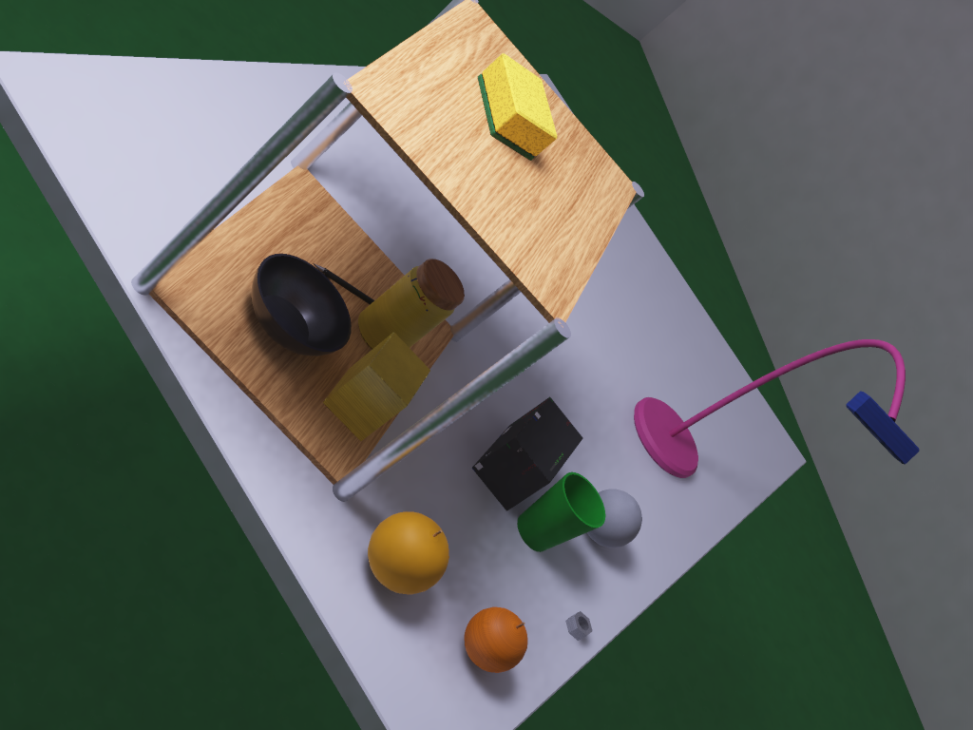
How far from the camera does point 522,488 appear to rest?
1368 millimetres

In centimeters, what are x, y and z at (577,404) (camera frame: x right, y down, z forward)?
(12.0, 5.2, 163.5)

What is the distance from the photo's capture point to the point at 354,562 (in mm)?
1166

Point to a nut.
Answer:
[579,625]

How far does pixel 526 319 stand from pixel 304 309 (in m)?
0.439

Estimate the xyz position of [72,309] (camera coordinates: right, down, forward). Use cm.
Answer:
(-75.9, -10.2, 226.2)

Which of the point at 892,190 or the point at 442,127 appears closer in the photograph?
the point at 442,127

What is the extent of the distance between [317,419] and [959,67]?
388.6cm

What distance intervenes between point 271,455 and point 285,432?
3.6 centimetres

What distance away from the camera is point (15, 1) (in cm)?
261.9

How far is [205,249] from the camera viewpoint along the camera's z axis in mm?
1246

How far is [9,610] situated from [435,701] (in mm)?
969

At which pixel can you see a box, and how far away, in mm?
[527,454], 1350 mm

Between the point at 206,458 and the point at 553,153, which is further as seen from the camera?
the point at 553,153

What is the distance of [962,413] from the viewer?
408.3 cm

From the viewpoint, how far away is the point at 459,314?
1544 mm

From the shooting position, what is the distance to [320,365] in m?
1.278

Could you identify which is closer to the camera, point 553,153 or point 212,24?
point 553,153

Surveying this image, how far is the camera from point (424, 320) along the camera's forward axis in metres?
1.319
